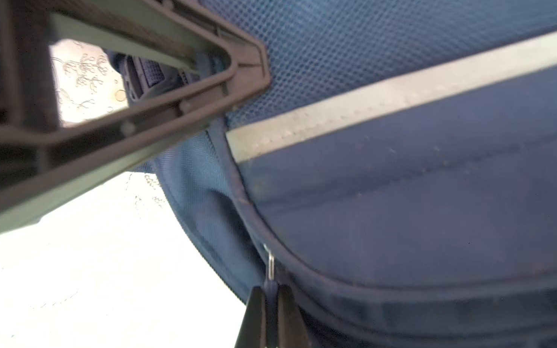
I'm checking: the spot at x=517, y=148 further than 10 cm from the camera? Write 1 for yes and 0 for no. 0
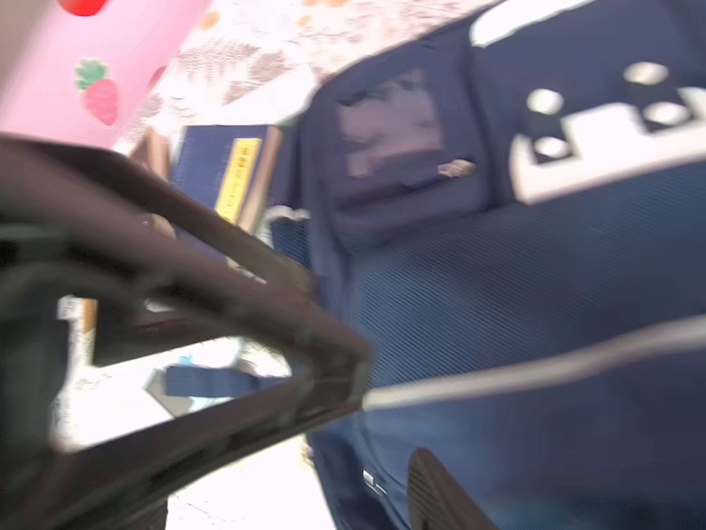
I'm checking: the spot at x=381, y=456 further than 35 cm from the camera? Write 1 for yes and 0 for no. 0
